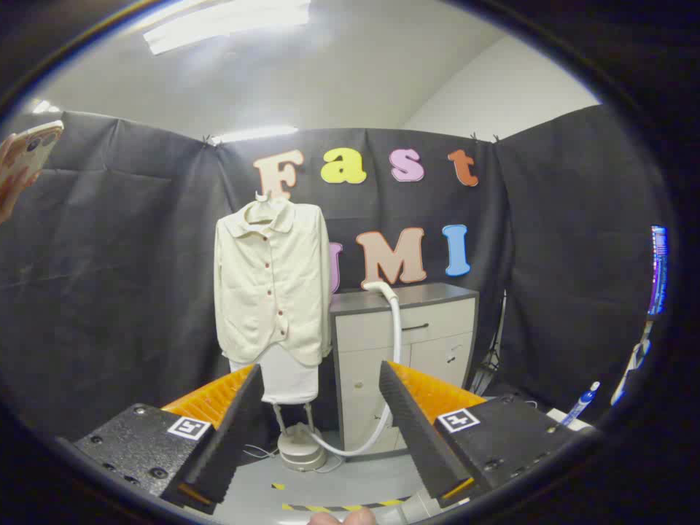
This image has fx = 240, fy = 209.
Prompt: I want to know how far the grey-topped cabinet at column 406, row 343 is from the camera. Answer in m.
Response: 0.741 m

Prompt: Work out whether pixel column 230, row 195 or the shirt at column 273, row 284 is the more distant one.
Response: pixel column 230, row 195

Prompt: Is pixel column 363, row 270 out past 0.5 m from the camera?
Response: yep

Prompt: I'm trying to figure out how much farther back pixel column 378, row 217 is than pixel column 141, row 323. Any idea, in m?
Response: 0.593 m

